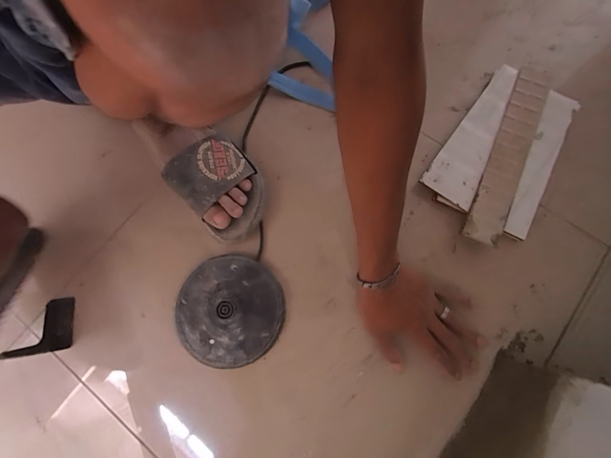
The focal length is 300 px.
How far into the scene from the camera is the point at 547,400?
28.7cm

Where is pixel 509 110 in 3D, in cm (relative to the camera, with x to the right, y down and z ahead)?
(31.1, -18.1, 45.6)

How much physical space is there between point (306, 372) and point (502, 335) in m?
0.272

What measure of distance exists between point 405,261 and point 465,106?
28.1 centimetres

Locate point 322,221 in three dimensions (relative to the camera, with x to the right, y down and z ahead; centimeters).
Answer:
(2.6, -1.2, 46.2)

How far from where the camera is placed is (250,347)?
0.409m

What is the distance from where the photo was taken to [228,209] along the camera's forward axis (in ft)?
1.428

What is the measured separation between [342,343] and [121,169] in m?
0.473

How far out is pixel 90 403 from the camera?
0.412m

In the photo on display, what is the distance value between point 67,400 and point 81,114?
0.436 metres

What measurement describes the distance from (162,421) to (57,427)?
0.139m

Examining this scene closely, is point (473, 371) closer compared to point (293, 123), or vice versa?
point (473, 371)

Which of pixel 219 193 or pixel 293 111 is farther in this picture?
pixel 293 111

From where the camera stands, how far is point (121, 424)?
1.334ft

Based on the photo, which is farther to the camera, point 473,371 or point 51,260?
point 51,260

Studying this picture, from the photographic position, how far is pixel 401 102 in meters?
0.271

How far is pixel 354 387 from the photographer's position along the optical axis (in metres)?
0.405

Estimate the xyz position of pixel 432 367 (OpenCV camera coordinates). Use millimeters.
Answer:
(167, 182, 396)

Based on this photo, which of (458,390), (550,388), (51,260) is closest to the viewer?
(550,388)

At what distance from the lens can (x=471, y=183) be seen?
437mm

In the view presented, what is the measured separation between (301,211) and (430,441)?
35.1 cm

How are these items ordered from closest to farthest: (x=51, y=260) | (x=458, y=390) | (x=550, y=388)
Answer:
(x=550, y=388)
(x=458, y=390)
(x=51, y=260)

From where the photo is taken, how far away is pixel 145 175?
0.546 meters
